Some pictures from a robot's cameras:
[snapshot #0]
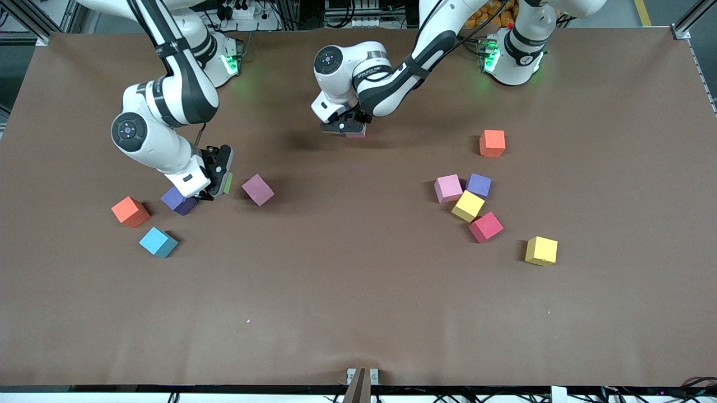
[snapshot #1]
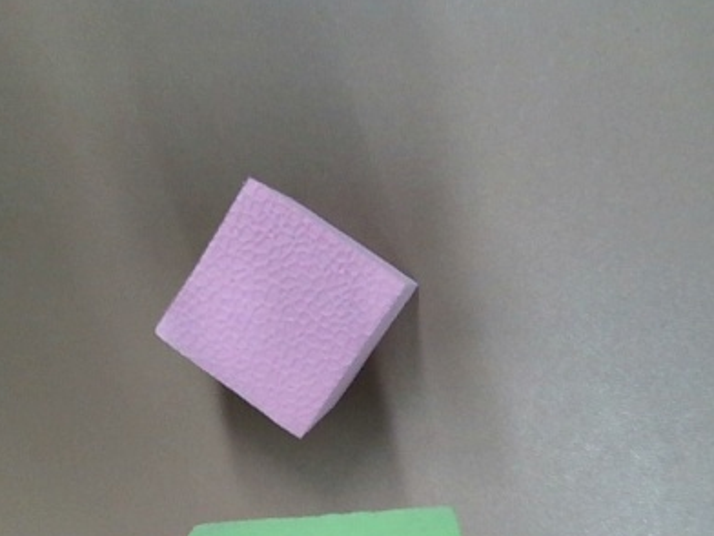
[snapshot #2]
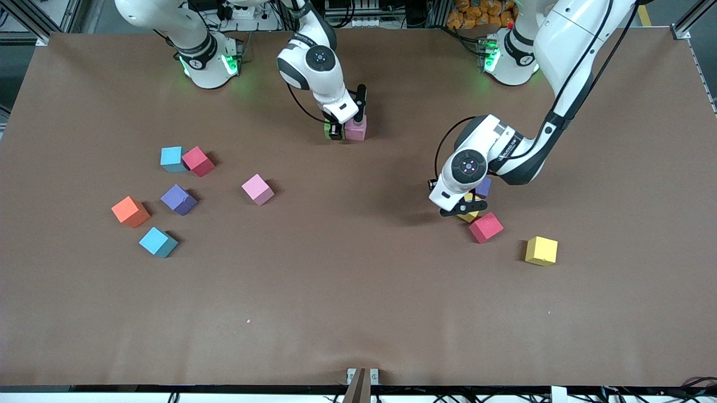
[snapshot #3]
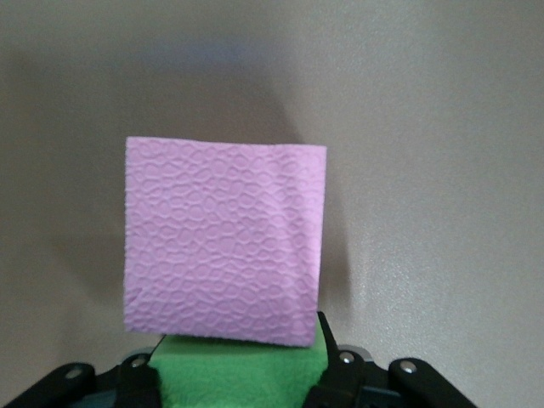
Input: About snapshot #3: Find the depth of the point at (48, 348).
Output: About 17.3 cm
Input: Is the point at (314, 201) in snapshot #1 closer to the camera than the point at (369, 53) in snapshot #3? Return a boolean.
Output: False
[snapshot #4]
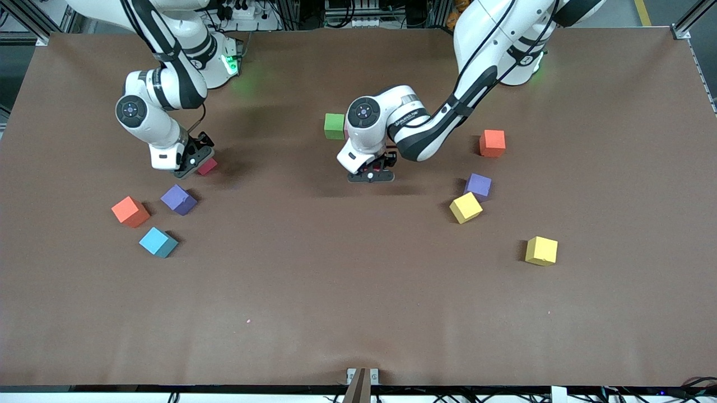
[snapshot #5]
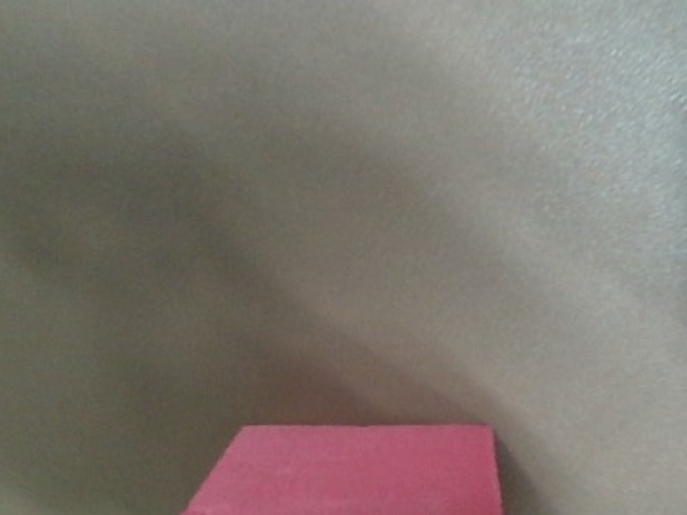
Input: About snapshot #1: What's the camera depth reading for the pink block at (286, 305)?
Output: About 22.3 cm
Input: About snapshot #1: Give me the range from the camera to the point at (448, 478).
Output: About 27.5 cm
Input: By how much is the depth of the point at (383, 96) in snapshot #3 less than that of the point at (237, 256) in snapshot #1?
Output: 7.3 cm
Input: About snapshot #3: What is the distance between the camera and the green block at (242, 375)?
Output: About 10.6 cm
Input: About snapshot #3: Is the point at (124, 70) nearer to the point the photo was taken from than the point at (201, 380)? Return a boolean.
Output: False
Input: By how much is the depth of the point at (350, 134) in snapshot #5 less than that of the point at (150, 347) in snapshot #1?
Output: 13.7 cm
